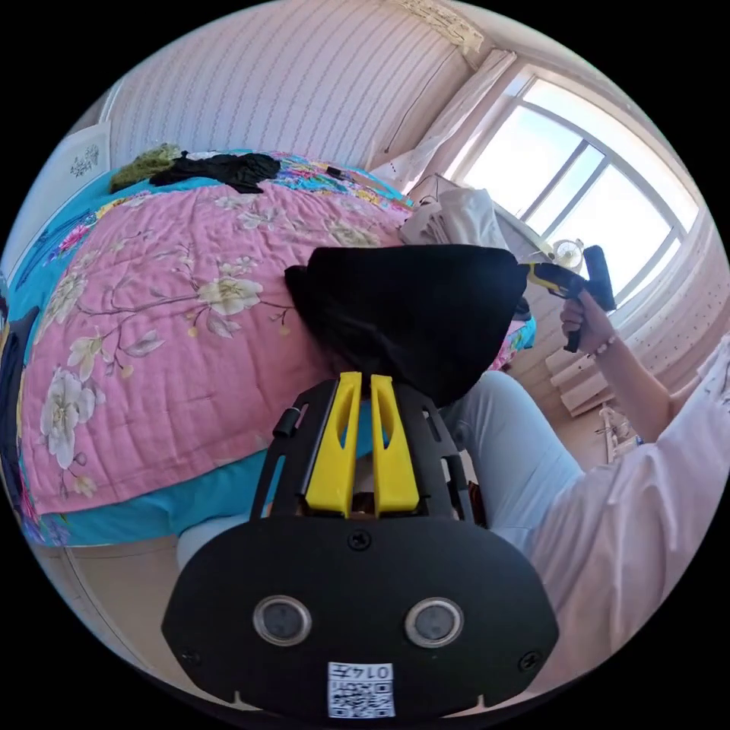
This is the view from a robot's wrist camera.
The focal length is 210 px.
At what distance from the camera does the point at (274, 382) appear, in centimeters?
27.7 centimeters.
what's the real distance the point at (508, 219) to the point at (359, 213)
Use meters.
1.728 meters.
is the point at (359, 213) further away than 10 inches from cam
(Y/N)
Y.
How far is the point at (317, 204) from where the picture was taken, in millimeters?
632 millimeters.
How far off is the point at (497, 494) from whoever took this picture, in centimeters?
33.0 centimeters.
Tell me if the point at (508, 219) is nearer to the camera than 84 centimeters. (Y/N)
N.
